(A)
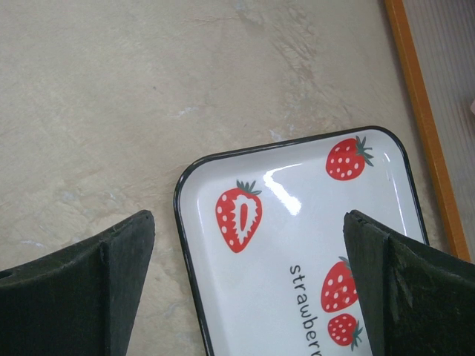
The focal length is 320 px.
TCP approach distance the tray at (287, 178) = 128 millimeters
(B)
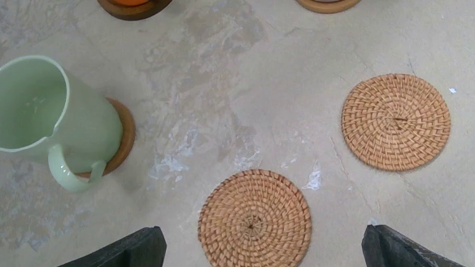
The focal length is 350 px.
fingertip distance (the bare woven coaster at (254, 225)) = 180 millimeters
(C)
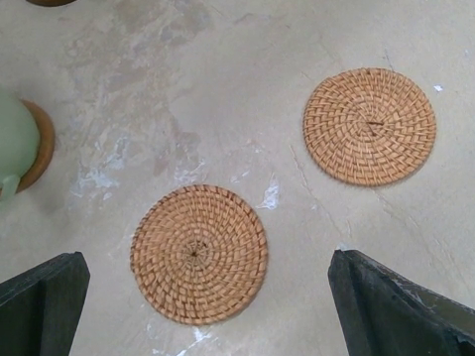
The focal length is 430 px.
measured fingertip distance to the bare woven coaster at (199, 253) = 182 millimeters
